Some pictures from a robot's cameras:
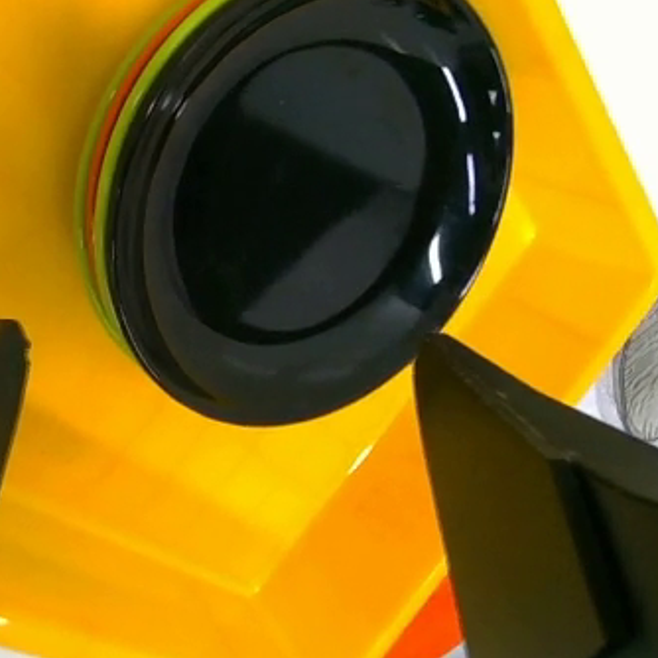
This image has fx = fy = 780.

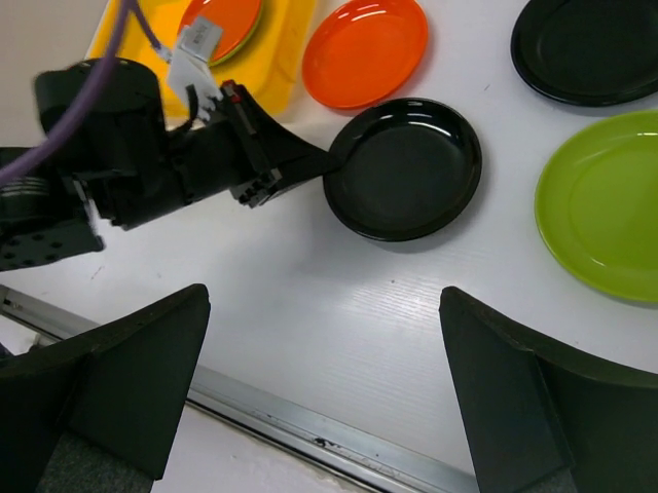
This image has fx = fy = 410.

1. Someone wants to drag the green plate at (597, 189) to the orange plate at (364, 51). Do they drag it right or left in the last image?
left
